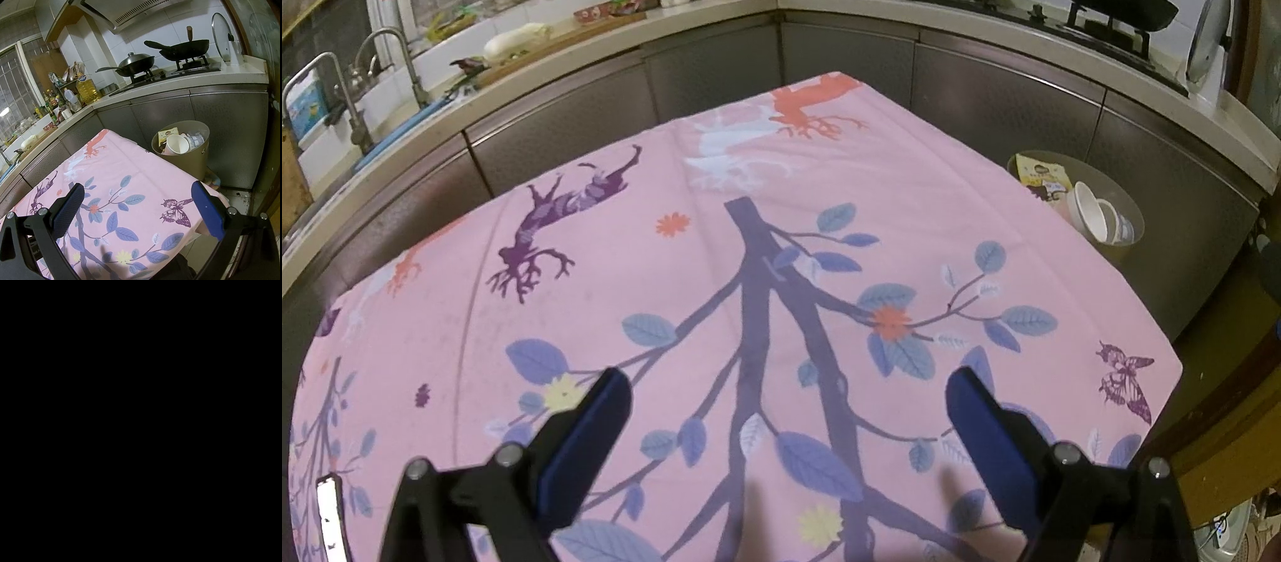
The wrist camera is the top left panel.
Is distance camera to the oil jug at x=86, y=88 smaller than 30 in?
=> no
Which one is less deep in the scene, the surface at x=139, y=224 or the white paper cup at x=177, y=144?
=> the surface at x=139, y=224
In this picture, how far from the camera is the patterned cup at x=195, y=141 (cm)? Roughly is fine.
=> 37 cm
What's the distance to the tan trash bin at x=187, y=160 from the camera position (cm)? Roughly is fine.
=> 37 cm
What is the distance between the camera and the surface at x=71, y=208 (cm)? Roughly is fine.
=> 8 cm
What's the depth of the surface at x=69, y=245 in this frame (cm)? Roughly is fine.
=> 20 cm
